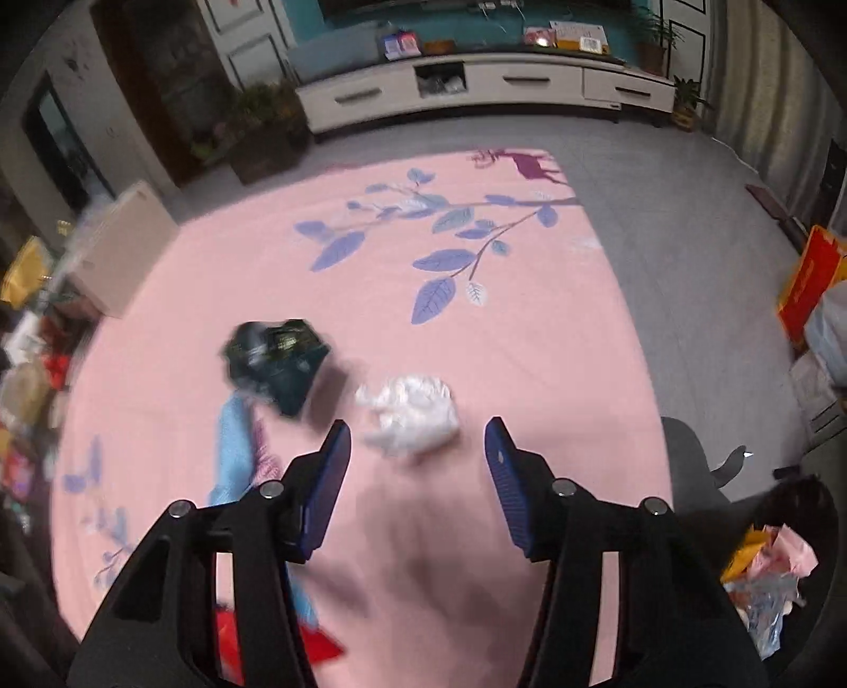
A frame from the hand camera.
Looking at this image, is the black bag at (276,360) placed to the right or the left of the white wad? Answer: left
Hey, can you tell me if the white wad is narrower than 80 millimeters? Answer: yes
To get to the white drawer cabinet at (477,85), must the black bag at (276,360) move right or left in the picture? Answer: right
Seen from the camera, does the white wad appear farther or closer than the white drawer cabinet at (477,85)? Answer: closer
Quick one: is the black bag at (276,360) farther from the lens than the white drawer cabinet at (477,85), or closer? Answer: closer
